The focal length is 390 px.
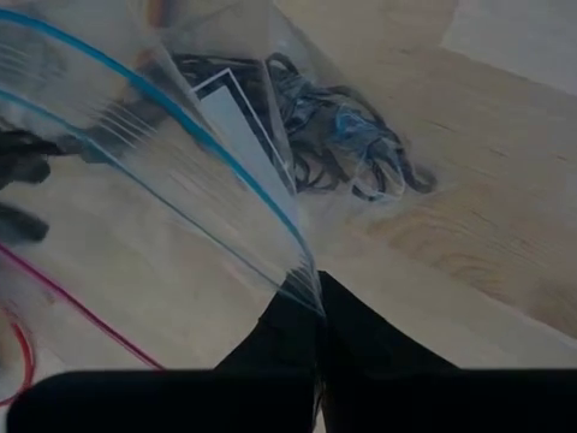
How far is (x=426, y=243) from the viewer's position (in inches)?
7.09

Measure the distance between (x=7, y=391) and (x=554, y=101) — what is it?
458 millimetres

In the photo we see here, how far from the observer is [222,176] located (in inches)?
8.25

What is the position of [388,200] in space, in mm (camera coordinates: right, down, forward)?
(46, -7, 181)

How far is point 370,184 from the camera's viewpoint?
182 mm

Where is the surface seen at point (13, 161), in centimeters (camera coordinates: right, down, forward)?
(-19.0, -3.8, 26.3)

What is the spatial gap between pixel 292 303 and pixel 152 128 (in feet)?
0.558

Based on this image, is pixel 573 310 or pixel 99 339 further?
pixel 99 339

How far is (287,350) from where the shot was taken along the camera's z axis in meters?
0.063

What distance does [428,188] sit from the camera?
17.4 cm

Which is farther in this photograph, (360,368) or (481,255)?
(481,255)

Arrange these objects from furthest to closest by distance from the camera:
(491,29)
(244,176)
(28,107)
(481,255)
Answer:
(28,107) > (244,176) > (481,255) > (491,29)

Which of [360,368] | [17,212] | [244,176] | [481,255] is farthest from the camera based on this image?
[17,212]

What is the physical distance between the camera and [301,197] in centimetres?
19.7

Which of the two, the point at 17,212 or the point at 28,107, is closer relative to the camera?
the point at 28,107

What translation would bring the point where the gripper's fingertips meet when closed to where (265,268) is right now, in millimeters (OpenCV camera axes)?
(-21, 9, 105)

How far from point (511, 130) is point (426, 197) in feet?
0.139

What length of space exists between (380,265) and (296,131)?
7.7 centimetres

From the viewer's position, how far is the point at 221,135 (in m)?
0.204

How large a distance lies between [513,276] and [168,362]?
0.701 feet

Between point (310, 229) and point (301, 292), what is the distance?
110mm

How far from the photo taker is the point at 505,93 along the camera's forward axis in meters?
0.155

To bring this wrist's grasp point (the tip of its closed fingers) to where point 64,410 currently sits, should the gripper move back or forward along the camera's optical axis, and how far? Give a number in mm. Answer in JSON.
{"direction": "back", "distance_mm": 75}

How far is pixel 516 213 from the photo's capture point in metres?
0.164

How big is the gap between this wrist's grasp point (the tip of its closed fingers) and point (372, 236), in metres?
0.086

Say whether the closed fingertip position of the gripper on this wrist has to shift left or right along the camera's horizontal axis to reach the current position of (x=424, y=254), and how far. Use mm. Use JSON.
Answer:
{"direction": "right", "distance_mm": 55}

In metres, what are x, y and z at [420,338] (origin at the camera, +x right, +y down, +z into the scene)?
(0.065, 0.060, 0.192)
